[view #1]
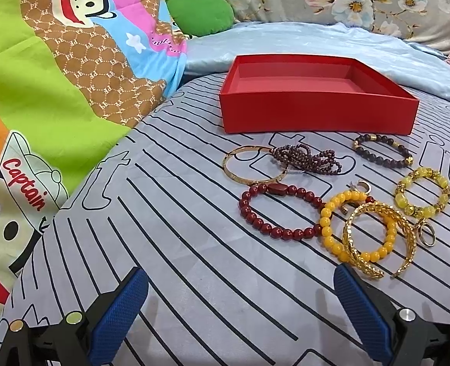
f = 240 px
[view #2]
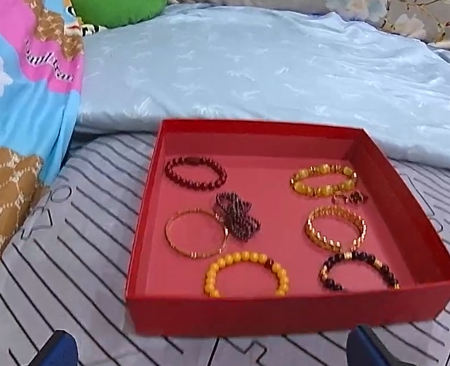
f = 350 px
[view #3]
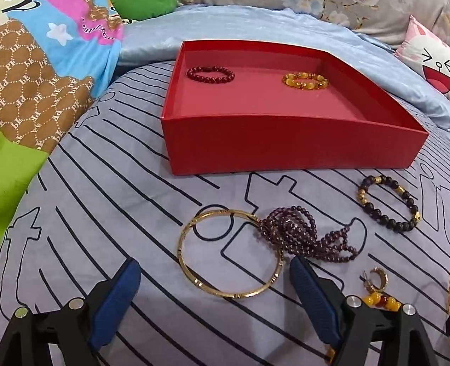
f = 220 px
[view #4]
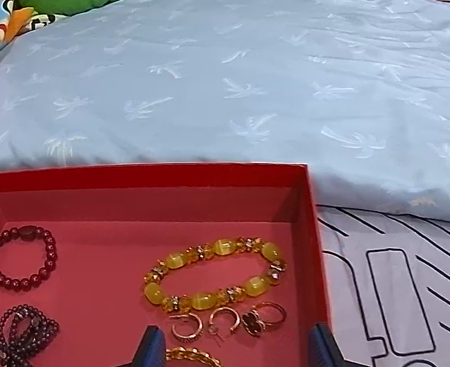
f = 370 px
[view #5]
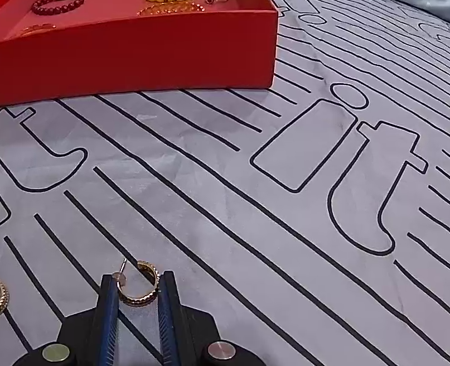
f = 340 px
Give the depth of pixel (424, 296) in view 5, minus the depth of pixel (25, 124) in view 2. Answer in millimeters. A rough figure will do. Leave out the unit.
-257
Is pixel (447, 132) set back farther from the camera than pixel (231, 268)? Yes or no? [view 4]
yes
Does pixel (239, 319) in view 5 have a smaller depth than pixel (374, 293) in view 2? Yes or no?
yes
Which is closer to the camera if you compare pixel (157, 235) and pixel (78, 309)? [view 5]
pixel (78, 309)
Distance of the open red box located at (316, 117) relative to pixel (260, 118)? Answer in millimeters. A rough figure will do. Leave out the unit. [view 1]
62
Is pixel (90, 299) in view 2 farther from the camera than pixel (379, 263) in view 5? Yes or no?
yes
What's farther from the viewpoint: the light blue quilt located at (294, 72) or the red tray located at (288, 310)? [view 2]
light blue quilt
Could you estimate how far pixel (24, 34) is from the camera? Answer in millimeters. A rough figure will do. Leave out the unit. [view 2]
449
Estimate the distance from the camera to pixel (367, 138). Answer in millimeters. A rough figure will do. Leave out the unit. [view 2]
384
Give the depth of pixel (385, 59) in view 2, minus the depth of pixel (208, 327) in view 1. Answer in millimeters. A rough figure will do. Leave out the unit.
670
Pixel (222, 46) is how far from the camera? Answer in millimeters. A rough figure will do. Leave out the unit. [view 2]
688
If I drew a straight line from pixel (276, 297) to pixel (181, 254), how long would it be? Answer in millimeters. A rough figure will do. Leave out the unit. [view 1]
71
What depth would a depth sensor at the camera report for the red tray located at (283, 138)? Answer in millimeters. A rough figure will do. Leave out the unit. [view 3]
136
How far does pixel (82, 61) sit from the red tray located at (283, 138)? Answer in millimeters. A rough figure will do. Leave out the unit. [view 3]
359
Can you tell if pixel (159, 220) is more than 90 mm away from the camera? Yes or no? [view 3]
yes
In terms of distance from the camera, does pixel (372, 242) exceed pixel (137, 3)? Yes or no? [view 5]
no
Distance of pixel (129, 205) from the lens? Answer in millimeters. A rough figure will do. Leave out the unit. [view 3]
138
